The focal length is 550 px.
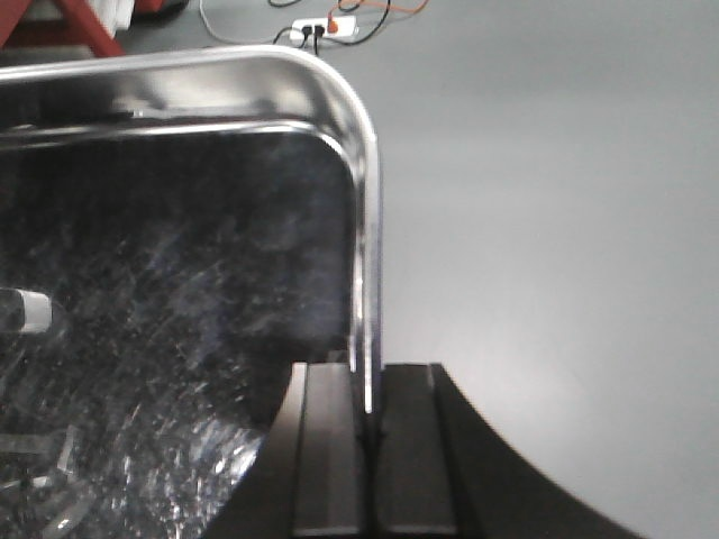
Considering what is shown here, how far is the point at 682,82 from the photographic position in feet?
4.783

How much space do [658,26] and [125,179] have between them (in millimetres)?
1740

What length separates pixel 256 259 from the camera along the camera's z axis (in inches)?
7.09

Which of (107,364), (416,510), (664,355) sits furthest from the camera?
(664,355)

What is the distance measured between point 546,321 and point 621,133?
0.541 metres

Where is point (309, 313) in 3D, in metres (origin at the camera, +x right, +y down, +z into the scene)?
(-0.016, 0.020, 0.174)

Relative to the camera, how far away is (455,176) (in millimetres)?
1393

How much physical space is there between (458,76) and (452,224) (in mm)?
467

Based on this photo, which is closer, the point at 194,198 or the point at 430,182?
the point at 194,198

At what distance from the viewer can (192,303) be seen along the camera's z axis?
18.2 cm

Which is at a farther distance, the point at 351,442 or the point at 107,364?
the point at 107,364

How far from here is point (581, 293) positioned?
117.4 cm

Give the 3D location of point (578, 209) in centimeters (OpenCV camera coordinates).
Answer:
(51.0, -9.8, 130.0)

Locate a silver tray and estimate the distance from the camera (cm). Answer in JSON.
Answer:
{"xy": [170, 258], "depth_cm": 18.9}

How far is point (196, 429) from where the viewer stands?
0.170 m

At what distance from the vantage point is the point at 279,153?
0.631 ft

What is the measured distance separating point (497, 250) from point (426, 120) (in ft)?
1.423

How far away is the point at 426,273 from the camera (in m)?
1.322
